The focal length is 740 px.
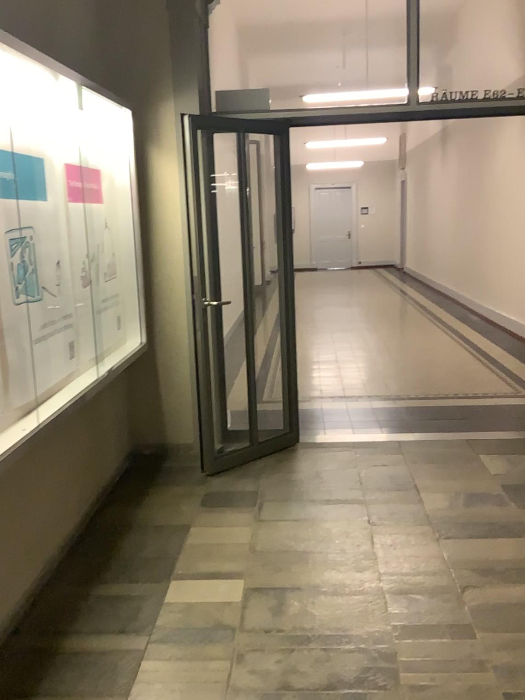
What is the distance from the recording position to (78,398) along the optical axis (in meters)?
3.48

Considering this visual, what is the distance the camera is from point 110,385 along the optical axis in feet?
13.6

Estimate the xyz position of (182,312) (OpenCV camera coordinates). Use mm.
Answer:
(-486, -227, 4487)

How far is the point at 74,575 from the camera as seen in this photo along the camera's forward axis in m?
3.31

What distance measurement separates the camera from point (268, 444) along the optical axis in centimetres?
491

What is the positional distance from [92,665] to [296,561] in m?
1.04

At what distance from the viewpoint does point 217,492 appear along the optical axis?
13.8ft

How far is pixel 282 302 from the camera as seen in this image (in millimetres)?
4904

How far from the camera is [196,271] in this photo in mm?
4321

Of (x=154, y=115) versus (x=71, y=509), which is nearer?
(x=71, y=509)

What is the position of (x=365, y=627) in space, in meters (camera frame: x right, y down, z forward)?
(0.39, 1.04, 2.79)

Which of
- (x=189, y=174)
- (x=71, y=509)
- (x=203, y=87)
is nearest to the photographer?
(x=71, y=509)

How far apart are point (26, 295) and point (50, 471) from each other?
820 millimetres

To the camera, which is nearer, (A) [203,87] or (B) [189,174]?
(B) [189,174]

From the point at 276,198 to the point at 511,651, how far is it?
9.99 ft

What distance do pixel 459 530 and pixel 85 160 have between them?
2610 mm

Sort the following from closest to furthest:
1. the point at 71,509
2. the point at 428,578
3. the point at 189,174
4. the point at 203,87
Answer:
the point at 428,578 → the point at 71,509 → the point at 189,174 → the point at 203,87

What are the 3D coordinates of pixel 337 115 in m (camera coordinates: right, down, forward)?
(0.49, -1.52, 4.77)

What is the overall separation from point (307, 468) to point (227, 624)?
1.75 meters

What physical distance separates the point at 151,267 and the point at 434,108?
2.10m

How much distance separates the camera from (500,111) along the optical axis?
15.1ft

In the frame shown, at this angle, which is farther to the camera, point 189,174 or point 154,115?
point 154,115

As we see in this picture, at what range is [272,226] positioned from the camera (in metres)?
4.77
